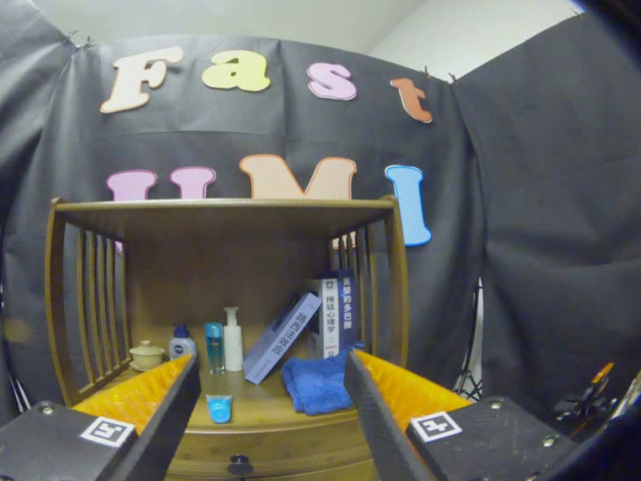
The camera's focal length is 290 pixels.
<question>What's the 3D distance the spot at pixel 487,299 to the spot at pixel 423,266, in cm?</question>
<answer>36.5 centimetres.</answer>
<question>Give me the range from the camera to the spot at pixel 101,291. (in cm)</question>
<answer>46.4 centimetres.</answer>
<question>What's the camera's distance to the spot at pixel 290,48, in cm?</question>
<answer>97.2 centimetres.</answer>
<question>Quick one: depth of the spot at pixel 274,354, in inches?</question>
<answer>21.4 inches.</answer>
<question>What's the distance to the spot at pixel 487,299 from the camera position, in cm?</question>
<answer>100.6 centimetres.</answer>
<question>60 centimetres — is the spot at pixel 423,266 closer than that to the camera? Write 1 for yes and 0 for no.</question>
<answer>0</answer>
